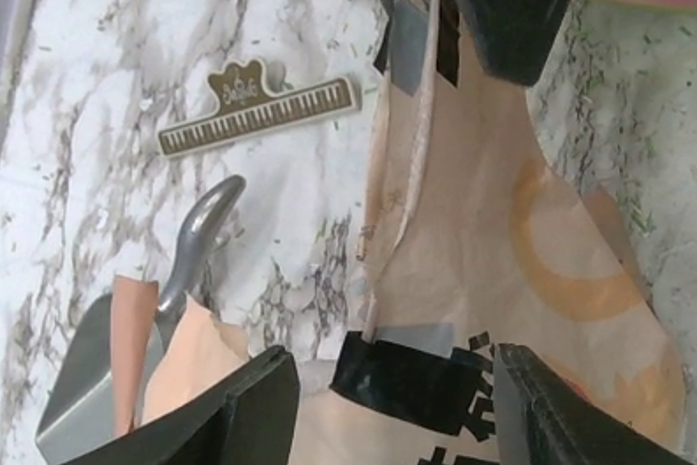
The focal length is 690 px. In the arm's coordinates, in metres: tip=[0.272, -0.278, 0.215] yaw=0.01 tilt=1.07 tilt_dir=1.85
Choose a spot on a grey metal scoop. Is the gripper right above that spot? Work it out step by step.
Grey metal scoop: pixel (78, 425)
Where the gripper would land: (428, 361)
Gap right in the image ≈ -0.328 m
Gap up in the image ≈ -0.039 m
Image right, in the arm's axes = (cos(yaw), sin(yaw)) = (cos(0.01), sin(0.01)) = (1.000, 0.010)
Image up, in the arm's axes = (-sin(yaw), cos(yaw)) = (-0.010, 1.000)
Move = gap right · image right + gap up · image up = -0.328 · (1.000, 0.010) + (-0.039) · (-0.010, 1.000) = (-0.328, -0.042) m
Goal = tip + move = (0.272, -0.278) + (-0.328, -0.042) = (-0.056, -0.320) m
Distance to move = √((-0.328)² + (-0.042)²) = 0.331 m
Lined up (within 0.02 m)? 0.331 ≥ 0.02, so no
